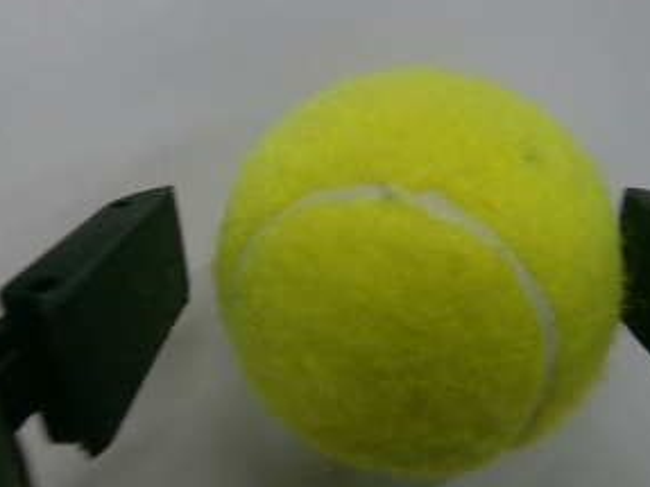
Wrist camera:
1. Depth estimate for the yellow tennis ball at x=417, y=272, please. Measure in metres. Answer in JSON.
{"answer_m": 0.054}
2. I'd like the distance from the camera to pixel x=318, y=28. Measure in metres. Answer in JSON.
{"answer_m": 0.133}
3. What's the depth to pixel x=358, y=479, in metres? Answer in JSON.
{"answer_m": 0.103}
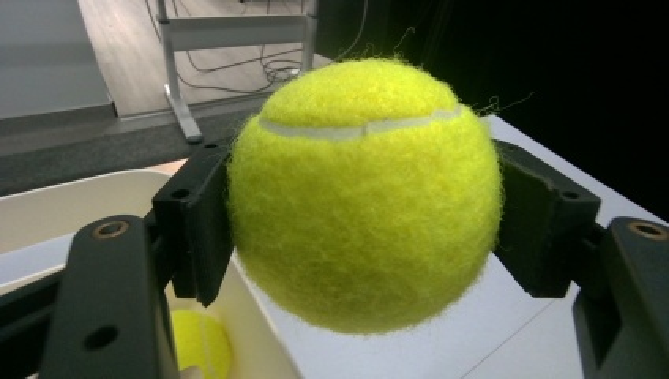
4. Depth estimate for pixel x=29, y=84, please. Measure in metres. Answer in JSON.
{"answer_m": 1.374}
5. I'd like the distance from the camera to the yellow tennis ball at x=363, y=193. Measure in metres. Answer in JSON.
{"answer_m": 0.067}
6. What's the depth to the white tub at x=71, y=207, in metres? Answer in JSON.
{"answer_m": 0.206}
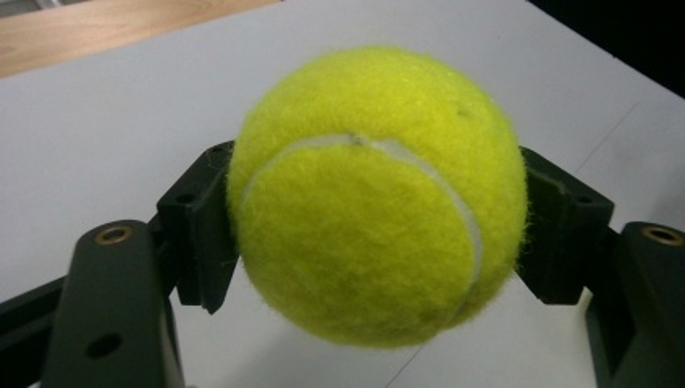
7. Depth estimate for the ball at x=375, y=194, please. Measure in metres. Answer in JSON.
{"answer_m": 0.062}
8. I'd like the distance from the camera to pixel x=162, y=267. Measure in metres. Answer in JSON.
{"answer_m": 0.075}
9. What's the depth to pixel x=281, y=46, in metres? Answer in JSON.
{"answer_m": 0.298}
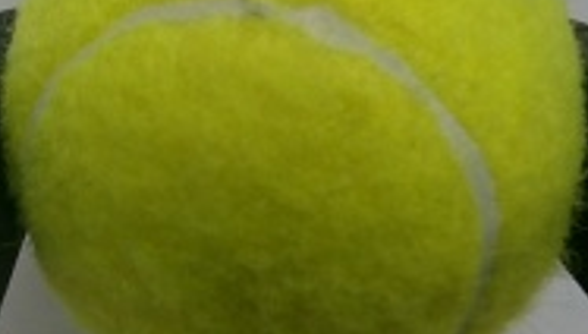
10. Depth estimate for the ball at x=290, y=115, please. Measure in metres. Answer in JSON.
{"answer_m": 0.062}
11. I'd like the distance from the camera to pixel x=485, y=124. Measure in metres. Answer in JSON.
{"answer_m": 0.066}
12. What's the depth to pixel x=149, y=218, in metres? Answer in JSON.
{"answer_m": 0.068}
